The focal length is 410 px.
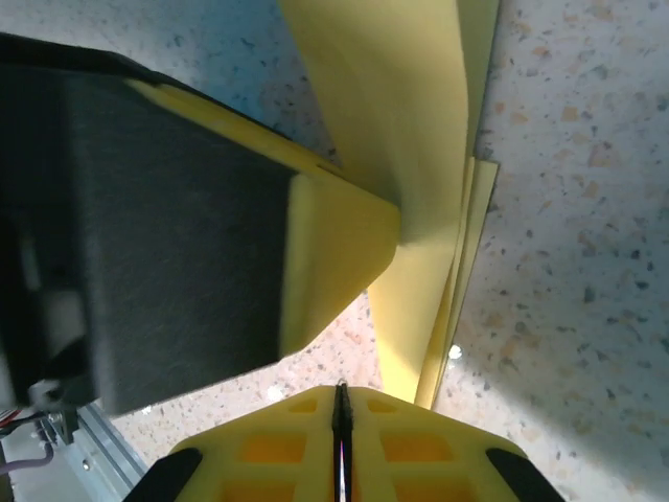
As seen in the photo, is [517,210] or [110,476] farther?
[110,476]

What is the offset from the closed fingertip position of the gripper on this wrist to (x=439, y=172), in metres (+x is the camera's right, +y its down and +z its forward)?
(0.022, -0.054, 0.001)

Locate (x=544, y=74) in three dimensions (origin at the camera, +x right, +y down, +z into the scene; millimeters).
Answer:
(40, -35, 78)

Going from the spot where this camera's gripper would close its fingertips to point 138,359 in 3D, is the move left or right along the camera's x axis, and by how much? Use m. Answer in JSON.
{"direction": "left", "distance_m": 0.036}

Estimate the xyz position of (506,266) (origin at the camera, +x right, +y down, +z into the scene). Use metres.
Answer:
(0.038, 0.002, 0.091)

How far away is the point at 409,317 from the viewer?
0.357ft

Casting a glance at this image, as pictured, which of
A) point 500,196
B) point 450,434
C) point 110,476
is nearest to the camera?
point 450,434

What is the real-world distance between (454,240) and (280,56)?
0.074m

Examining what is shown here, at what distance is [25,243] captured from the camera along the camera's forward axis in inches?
2.59

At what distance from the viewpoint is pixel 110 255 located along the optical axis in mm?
63

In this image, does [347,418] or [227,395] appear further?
[227,395]

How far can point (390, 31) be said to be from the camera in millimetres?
91

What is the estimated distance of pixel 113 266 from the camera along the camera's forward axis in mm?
63

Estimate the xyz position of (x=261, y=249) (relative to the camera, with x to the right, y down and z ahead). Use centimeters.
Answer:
(-1.2, -0.1, 6.8)

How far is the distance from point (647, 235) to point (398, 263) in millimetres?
53

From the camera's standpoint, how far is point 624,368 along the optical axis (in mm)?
80

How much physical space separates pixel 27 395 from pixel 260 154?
6.4 centimetres

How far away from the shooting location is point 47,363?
7.9 centimetres

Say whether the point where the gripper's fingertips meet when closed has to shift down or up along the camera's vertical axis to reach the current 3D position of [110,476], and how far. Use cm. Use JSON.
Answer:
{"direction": "down", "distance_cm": 14.1}

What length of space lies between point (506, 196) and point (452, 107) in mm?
22

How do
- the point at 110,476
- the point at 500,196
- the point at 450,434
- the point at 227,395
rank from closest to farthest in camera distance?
the point at 450,434 → the point at 500,196 → the point at 227,395 → the point at 110,476

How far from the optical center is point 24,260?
68mm

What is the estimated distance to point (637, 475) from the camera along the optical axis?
83 mm

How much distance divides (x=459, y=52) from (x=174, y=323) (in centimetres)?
7.7

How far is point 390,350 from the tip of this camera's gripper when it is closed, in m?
0.028

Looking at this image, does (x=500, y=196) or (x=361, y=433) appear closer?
(x=361, y=433)

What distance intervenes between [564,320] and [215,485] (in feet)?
0.240
